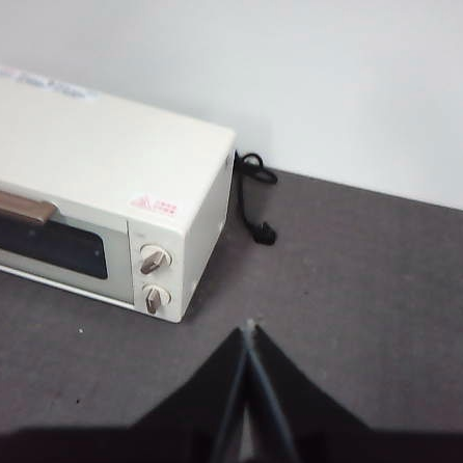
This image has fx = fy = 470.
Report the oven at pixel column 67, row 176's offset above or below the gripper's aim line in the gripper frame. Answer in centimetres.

4.2 cm down

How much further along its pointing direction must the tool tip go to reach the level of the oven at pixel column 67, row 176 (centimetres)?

39.5 cm

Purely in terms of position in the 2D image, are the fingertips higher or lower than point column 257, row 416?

higher

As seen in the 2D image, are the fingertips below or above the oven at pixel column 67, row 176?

below

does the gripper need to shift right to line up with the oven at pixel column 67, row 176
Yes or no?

no

